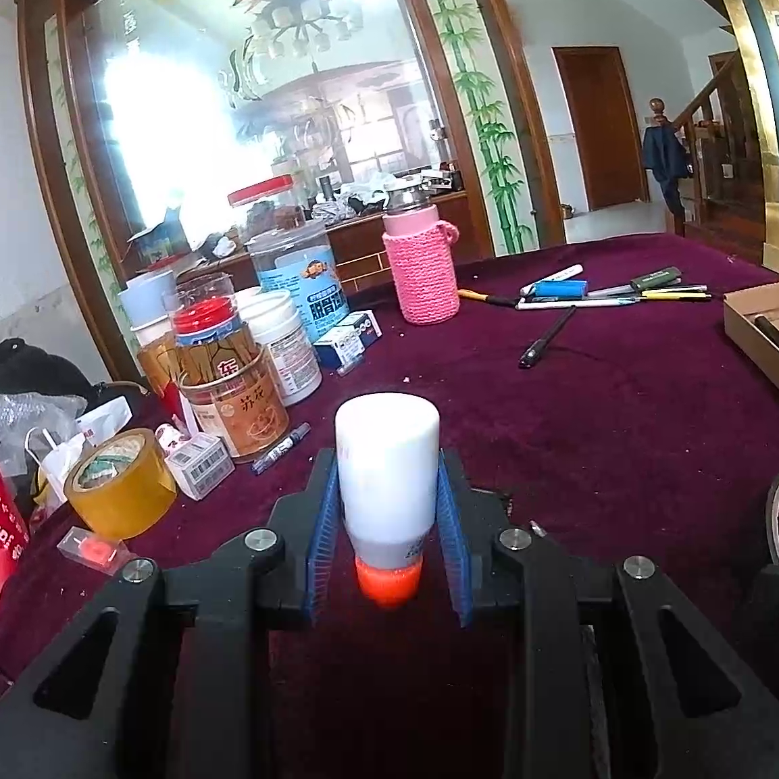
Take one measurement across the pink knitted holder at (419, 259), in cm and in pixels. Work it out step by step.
Physical size ≈ 7.5 cm
Edges: (394, 281), (453, 268)
Size in the image = √((453 - 394)² + (281 - 268)²) = 60 px
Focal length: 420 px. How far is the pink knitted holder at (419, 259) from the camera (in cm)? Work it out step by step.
Distance = focal length · physical size / size in the image = 420 · 7.5 / 60 = 52.5 cm
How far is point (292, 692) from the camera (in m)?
0.148
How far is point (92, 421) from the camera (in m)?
0.886
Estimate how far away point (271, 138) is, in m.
1.266
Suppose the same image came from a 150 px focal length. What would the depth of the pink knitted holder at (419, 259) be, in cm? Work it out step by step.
Distance = focal length · physical size / size in the image = 150 · 7.5 / 60 = 18.8 cm
